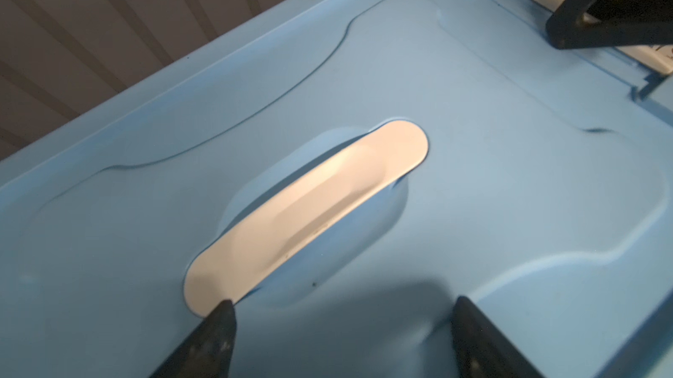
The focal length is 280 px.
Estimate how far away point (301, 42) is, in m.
0.167
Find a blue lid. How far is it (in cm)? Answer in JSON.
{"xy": [568, 207], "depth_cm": 10.7}
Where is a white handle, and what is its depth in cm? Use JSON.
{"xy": [371, 164], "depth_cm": 12.3}
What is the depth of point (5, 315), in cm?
11.4
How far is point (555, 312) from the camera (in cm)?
9.4
